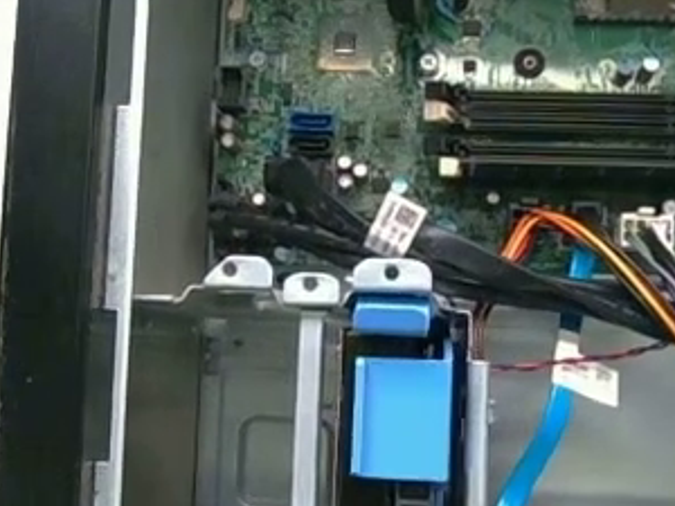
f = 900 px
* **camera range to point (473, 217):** 33.2 cm
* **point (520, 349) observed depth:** 34.5 cm
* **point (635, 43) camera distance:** 33.6 cm
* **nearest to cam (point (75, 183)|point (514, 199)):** point (75, 183)
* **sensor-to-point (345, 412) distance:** 19.7 cm
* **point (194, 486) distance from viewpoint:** 34.9 cm
